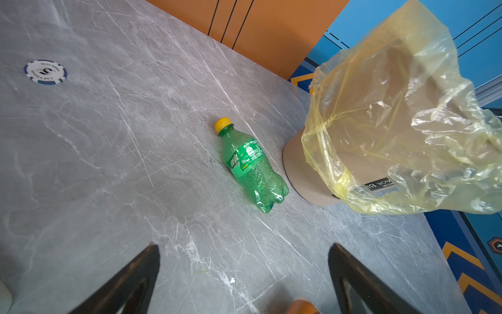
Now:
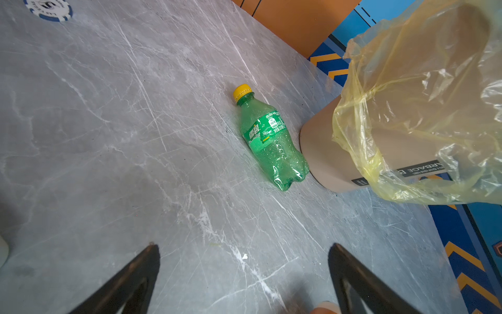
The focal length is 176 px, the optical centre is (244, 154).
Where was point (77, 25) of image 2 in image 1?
[71, 84]
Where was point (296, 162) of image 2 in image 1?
[274, 185]
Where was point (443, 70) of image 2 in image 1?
[381, 102]
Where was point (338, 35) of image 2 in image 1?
[313, 57]
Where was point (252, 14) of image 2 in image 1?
[232, 47]
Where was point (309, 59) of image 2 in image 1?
[289, 80]
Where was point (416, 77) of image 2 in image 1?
[362, 108]
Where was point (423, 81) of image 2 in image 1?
[368, 111]
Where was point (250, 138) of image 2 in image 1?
[232, 166]
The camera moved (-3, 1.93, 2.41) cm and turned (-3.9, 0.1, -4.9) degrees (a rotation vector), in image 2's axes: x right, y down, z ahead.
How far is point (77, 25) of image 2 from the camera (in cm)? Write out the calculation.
Match in image 1: (71, 84)
Lens distortion: small, but non-square pixels can throw off triangulation
Depth ≈ 21.8 cm
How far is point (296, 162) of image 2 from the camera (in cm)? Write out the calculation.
Match in image 1: (274, 185)
Lens distortion: small
With the camera's turn undone = (274, 185) rotated by (3.9, -0.1, 4.9) degrees = (271, 175)
Shift in x = 271 - 296 = -25 px
Pixels from centre = 271 - 244 = 27 px
Depth = (focal length × move right - pixels from centre × move ahead) / shift = (176 × (-3) - 27 × 2.41) / (-25) = (-528 - 65.07) / (-25) = -593.07 / (-25) = 23.7 cm
